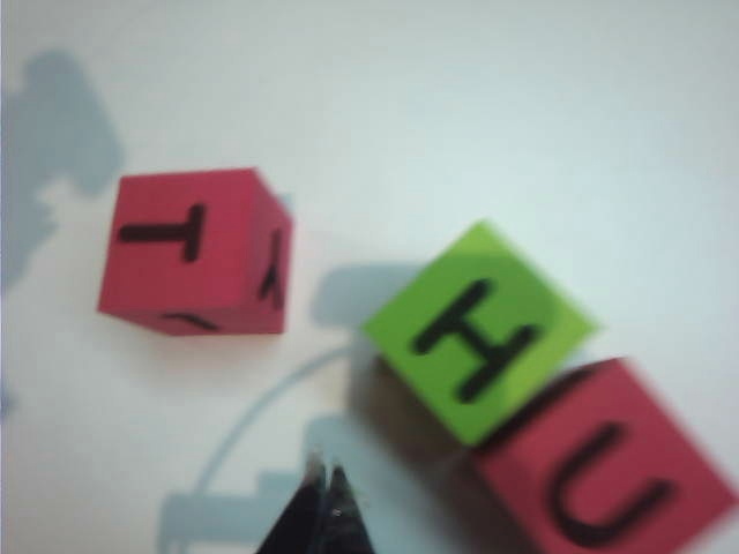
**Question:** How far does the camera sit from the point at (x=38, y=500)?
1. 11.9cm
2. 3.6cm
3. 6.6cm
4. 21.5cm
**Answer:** 4

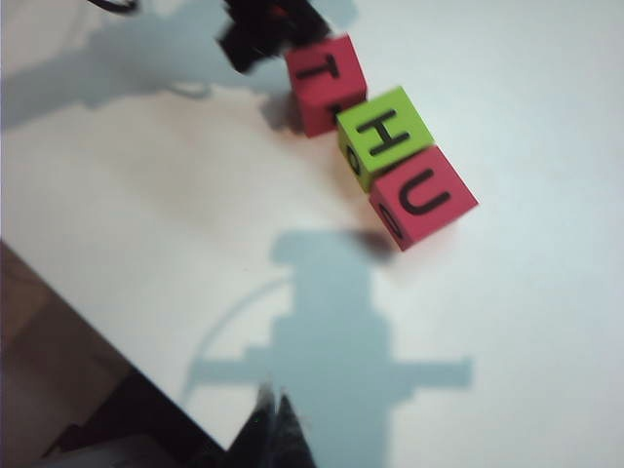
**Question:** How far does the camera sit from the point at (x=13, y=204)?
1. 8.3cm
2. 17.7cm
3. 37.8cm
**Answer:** 3

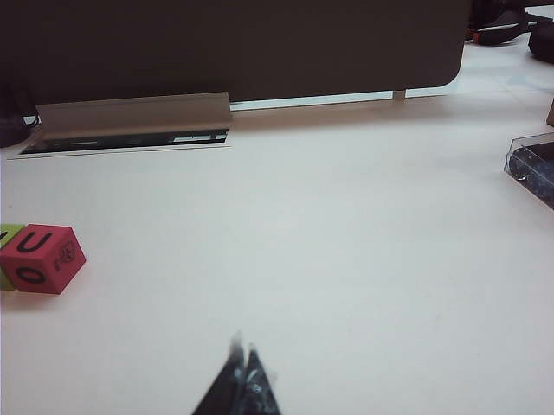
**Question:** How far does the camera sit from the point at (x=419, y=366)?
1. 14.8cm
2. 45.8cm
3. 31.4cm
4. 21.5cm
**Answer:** 3

